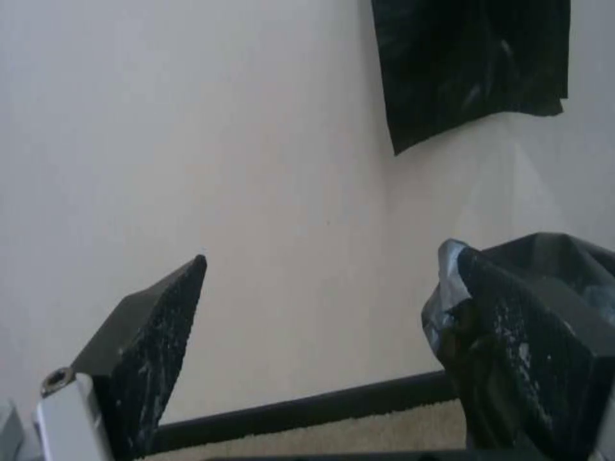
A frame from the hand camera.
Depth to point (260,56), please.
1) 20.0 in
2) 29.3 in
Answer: 1
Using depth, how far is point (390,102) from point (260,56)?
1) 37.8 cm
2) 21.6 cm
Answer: 2
